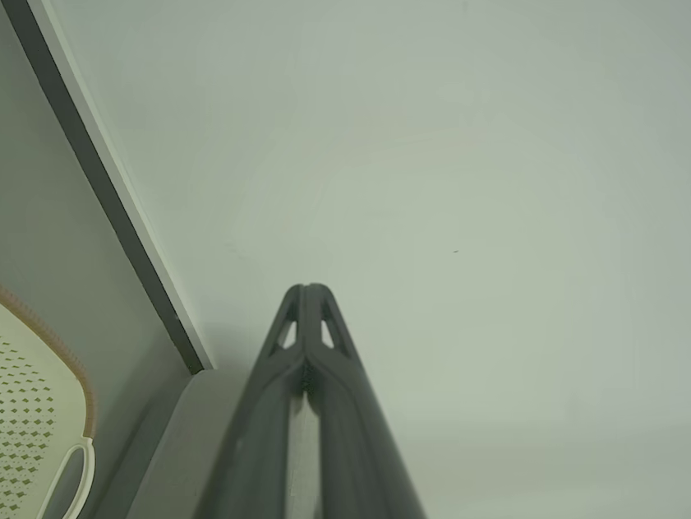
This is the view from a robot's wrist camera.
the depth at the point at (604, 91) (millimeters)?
567 mm
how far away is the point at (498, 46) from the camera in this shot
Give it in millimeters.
540 mm
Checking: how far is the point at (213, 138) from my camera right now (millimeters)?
584 mm
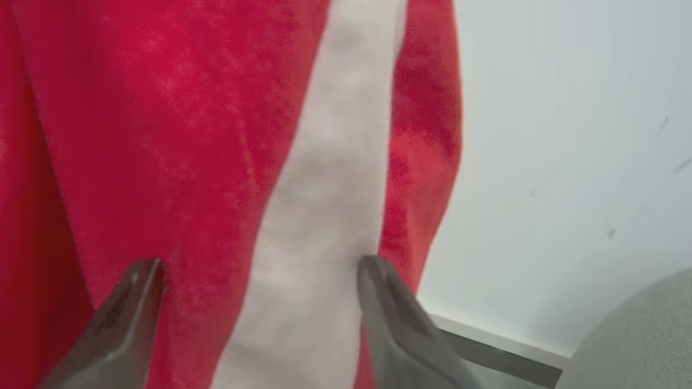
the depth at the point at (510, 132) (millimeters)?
557 mm
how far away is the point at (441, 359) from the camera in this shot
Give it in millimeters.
78 mm
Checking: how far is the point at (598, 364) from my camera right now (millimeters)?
423 mm
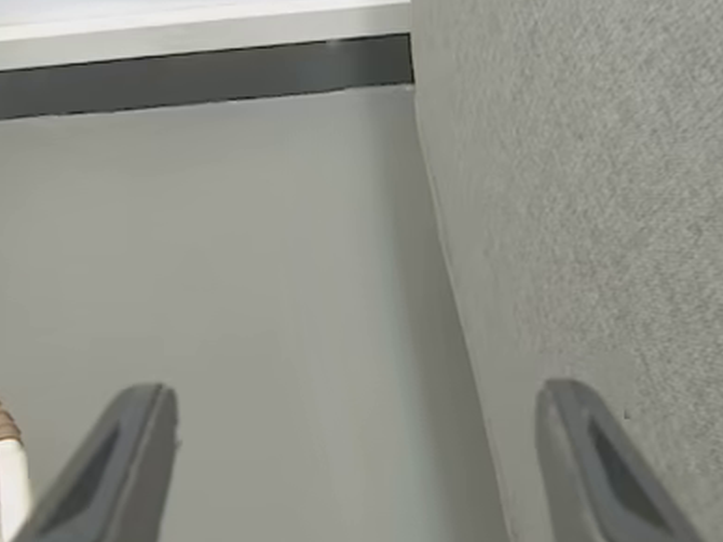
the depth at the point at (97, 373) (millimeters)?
506 mm
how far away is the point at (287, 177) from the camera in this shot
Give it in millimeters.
596 mm
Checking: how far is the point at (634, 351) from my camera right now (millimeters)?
184 mm
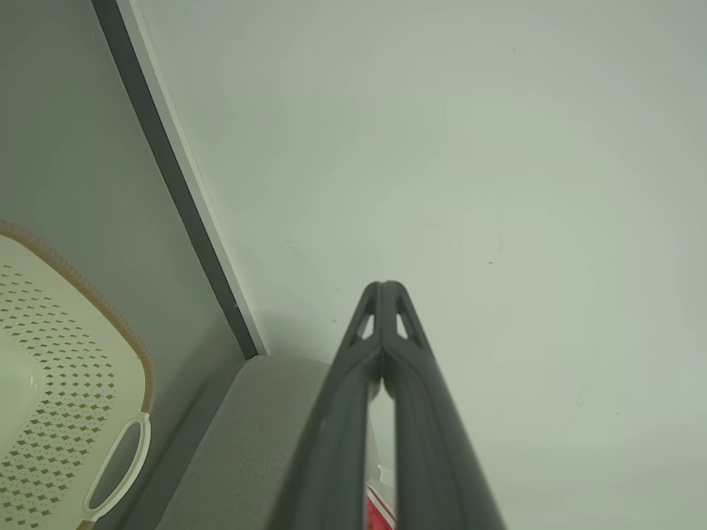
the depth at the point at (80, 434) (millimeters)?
405 mm
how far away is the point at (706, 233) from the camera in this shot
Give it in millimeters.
484 mm
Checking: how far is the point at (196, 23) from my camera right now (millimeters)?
527 mm
